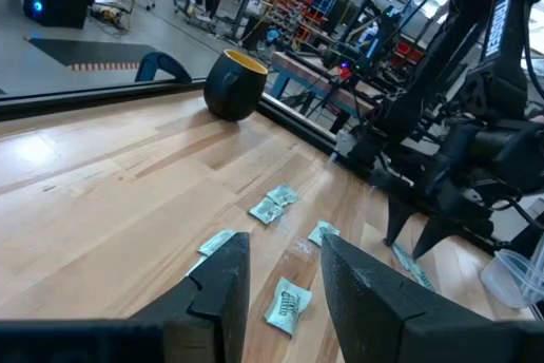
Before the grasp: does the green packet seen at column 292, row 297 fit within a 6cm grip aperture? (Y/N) Y.
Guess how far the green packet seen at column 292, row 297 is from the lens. 33.1cm.
